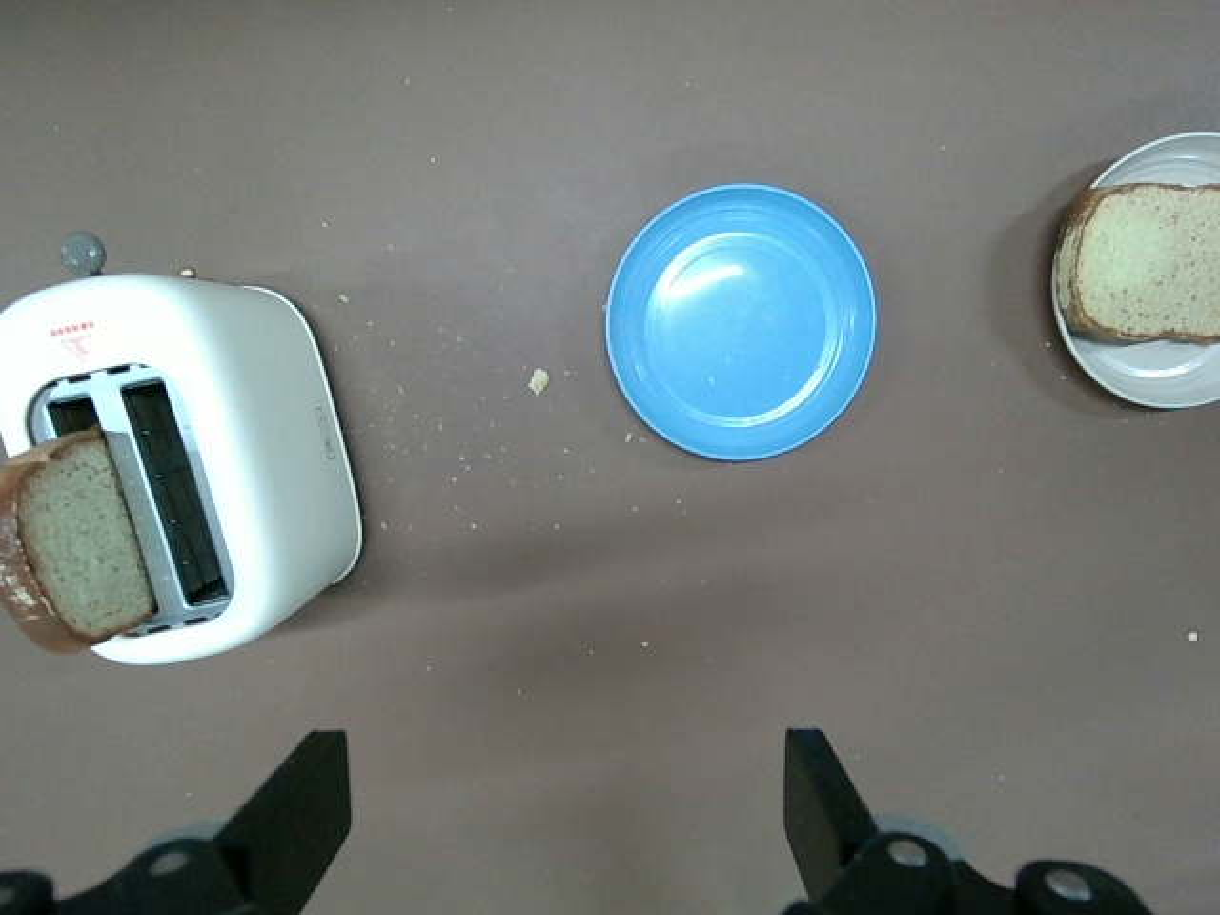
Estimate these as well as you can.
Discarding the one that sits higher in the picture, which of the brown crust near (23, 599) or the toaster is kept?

the brown crust

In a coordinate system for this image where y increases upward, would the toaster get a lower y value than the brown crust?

no

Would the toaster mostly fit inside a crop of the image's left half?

yes

